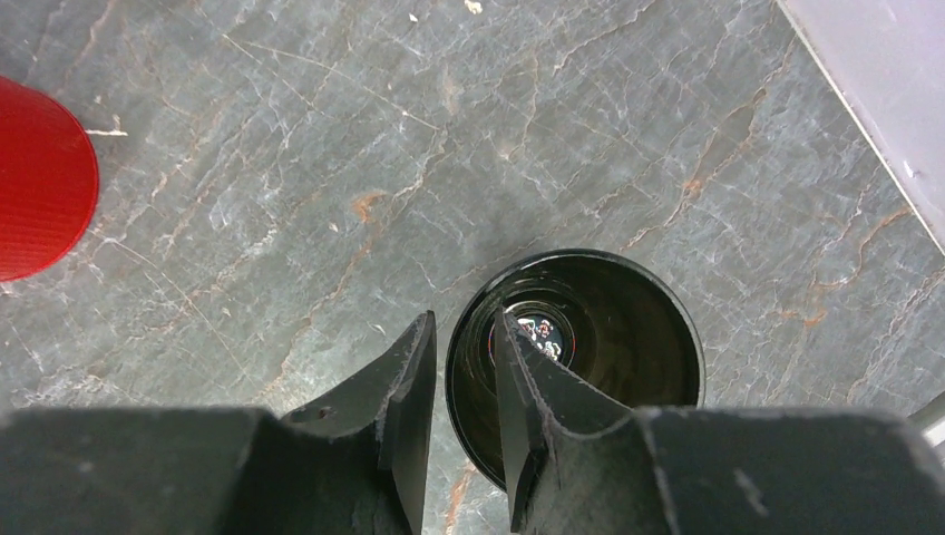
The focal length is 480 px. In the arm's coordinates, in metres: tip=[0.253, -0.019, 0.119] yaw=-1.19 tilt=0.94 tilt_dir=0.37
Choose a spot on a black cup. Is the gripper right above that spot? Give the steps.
Black cup: pixel (605, 320)
Where the gripper would land: (463, 310)
Offset right in the image ≈ 0.063 m
Offset up in the image ≈ -0.002 m
Image right, in the arm's axes = (cos(yaw), sin(yaw)) = (cos(-1.19), sin(-1.19)) = (0.372, -0.928)
Image up, in the arm's axes = (-sin(yaw), cos(yaw)) = (0.928, 0.372)
Move = offset right · image right + offset up · image up = 0.063 · (0.372, -0.928) + (-0.002) · (0.928, 0.372) = (0.022, -0.059) m
New position = tip + move = (0.253, -0.019) + (0.022, -0.059) = (0.275, -0.078) m
Distance to move = √(0.022² + (-0.059)²) = 0.063 m
Lined up (within 0.02 m)? 0.063 ≥ 0.02, so no
